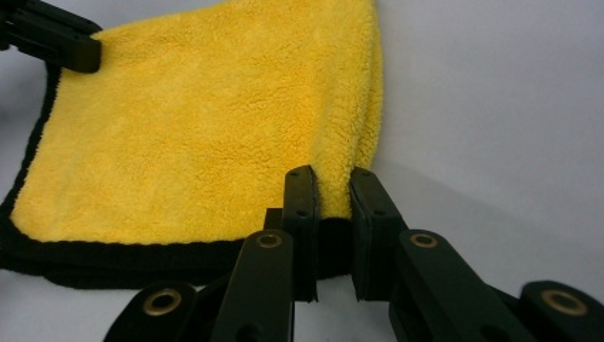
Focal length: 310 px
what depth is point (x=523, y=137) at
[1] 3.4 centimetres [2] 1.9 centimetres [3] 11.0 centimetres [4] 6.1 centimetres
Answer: [3] 11.0 centimetres
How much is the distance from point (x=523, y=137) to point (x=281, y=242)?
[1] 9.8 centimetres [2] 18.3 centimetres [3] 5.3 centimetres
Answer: [1] 9.8 centimetres
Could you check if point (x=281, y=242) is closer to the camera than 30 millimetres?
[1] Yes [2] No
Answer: [2] No
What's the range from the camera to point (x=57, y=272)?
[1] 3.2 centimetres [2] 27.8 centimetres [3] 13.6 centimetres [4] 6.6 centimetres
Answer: [3] 13.6 centimetres
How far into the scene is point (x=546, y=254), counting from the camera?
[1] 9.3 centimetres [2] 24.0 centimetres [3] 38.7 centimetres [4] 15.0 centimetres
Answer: [1] 9.3 centimetres
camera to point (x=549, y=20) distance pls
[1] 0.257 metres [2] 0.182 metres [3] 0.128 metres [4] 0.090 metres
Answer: [3] 0.128 metres
